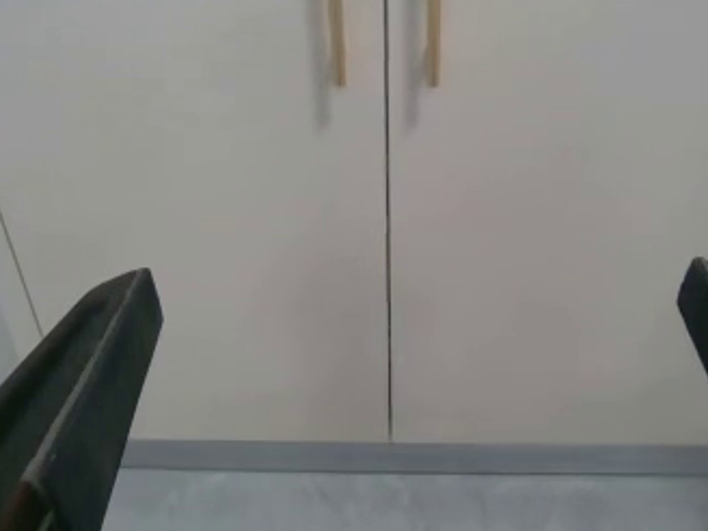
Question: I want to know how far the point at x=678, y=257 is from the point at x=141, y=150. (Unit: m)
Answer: 0.559m

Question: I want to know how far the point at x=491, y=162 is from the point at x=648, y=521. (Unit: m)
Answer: 0.557m

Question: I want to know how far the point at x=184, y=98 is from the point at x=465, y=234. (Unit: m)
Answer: 0.305m

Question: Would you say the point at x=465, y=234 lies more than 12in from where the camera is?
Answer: Yes

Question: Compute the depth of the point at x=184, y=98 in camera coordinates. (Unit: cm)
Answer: 66.8cm

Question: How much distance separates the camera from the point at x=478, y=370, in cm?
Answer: 83.2cm

